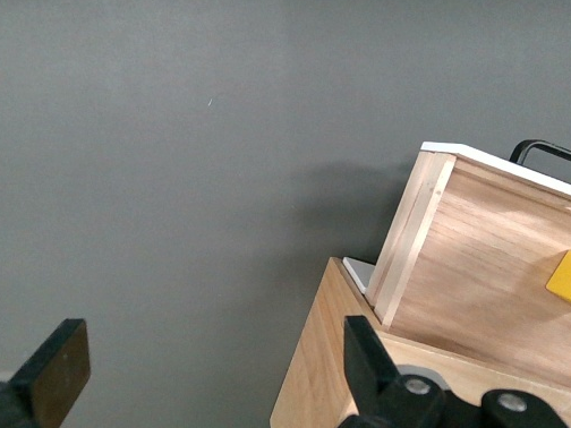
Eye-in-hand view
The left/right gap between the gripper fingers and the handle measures 275 millimetres to the right.
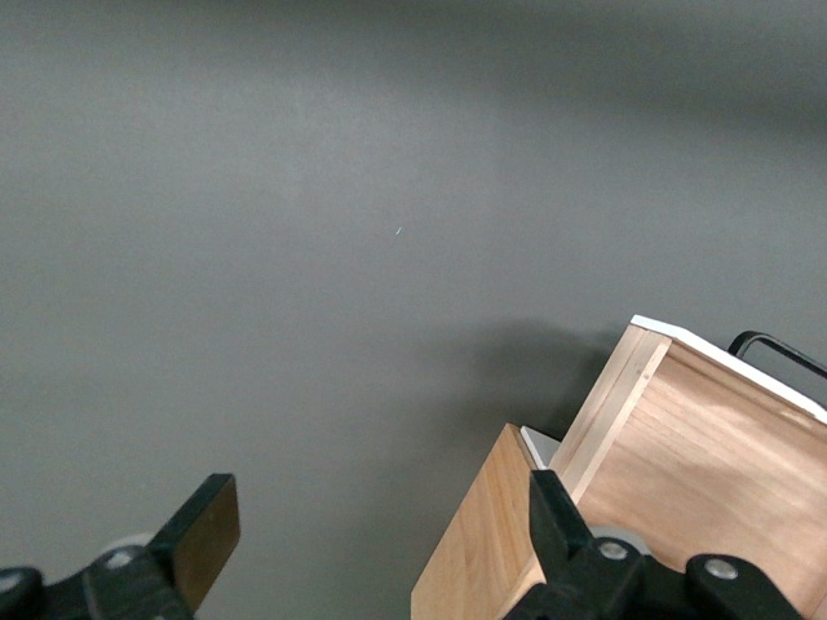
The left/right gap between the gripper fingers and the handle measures 288 millimetres to the right.
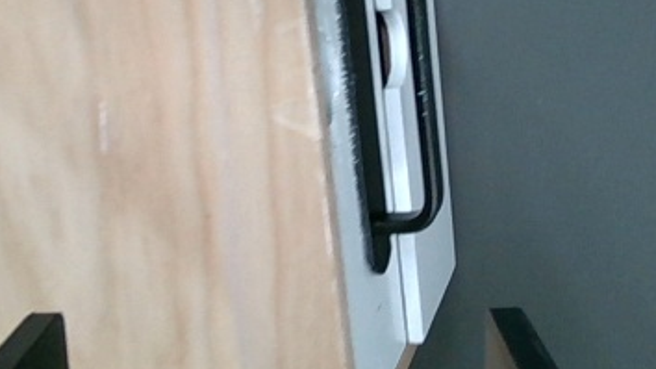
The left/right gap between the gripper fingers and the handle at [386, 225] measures 38 millimetres to the right.
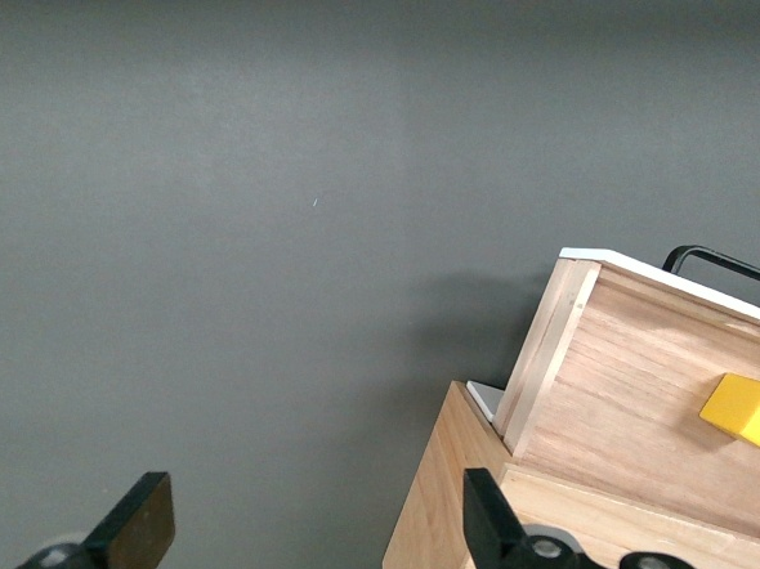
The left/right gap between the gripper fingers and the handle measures 304 millimetres to the right.
